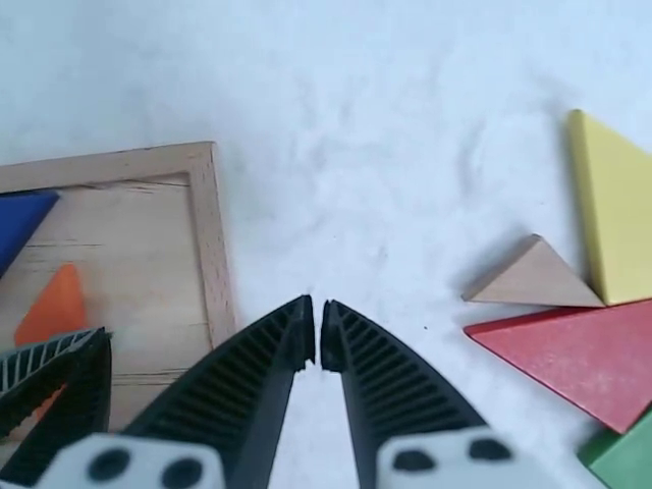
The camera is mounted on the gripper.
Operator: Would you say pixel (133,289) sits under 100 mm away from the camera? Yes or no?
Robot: no
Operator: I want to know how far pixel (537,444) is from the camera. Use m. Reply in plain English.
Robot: Measured from the camera, pixel (537,444) is 0.176 m away.
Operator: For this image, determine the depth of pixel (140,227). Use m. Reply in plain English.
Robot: The distance from the camera to pixel (140,227) is 0.171 m.
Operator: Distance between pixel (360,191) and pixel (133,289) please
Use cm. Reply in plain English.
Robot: Measured point to point, pixel (360,191) and pixel (133,289) are 9.3 cm apart.
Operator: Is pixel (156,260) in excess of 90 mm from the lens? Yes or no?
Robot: yes
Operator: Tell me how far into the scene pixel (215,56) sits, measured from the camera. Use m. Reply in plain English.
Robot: Seen from the camera, pixel (215,56) lies at a depth of 0.161 m.
